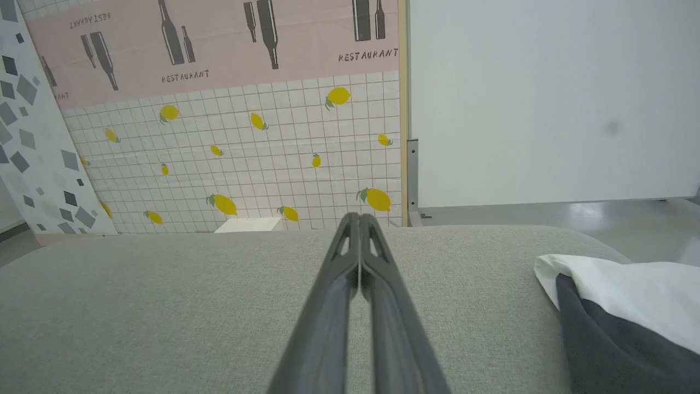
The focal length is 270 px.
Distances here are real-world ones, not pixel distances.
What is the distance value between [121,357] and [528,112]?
123.2 cm

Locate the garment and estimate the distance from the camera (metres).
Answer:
(624, 318), 0.194 metres

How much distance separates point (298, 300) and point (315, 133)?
0.685 meters

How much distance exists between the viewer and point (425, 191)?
1.137m

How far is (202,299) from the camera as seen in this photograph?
319mm

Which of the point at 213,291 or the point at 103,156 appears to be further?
the point at 103,156

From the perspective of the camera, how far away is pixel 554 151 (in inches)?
39.92

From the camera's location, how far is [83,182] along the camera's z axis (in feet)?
3.620

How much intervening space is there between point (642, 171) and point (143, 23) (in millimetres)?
1876

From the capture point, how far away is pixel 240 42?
0.816 metres

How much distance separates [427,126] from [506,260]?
0.785 meters

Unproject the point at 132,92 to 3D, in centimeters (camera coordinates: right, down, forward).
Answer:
(-75.8, -36.0, 91.9)

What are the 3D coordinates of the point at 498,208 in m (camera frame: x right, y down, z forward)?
(0.635, 0.058, 1.130)

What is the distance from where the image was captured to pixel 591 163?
1015 millimetres

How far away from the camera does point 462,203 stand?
1.140m

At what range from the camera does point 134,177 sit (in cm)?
105.9

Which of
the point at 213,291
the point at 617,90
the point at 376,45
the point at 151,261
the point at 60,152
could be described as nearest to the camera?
the point at 213,291

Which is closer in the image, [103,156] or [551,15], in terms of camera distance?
[551,15]
